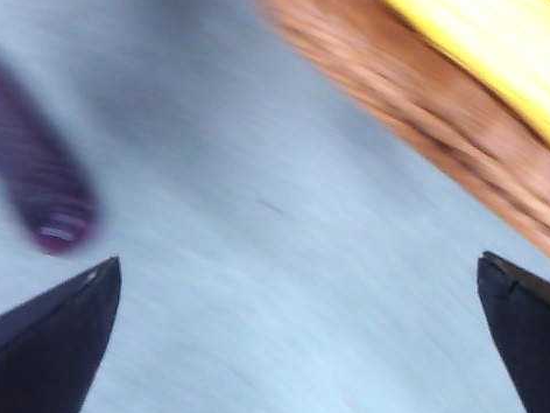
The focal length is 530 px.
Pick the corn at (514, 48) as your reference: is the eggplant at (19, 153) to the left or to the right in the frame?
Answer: left
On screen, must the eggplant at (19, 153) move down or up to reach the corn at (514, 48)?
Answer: up
